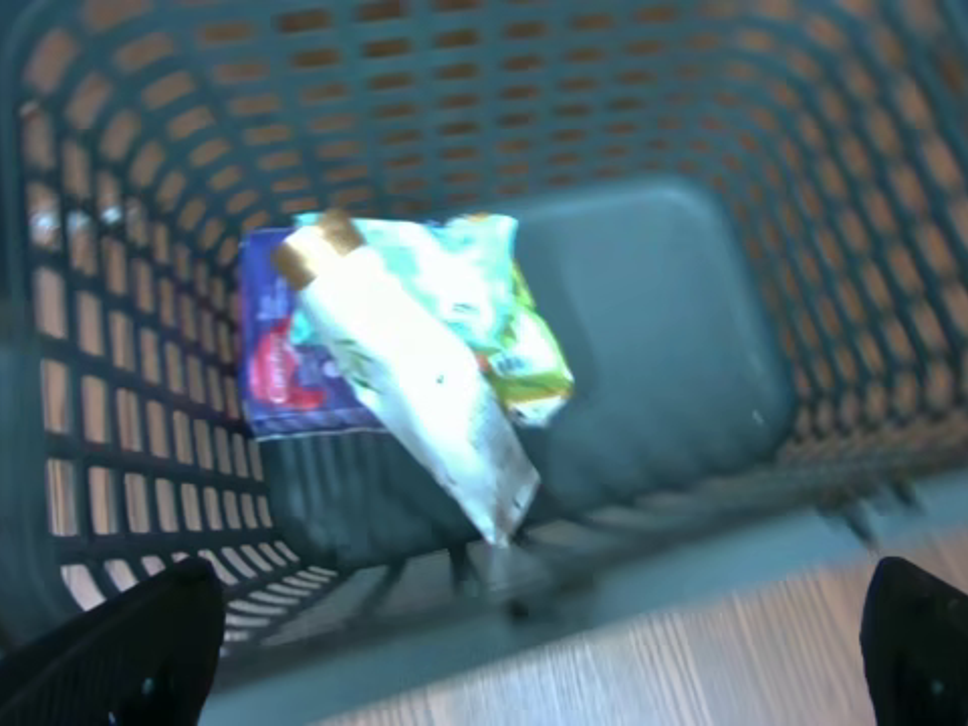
1. Do I correct left or right to get aligned with the purple pack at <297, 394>?
Left, that's it.
2. Left or right of the gripper: the green packet at <450, 261>?
My answer: left.
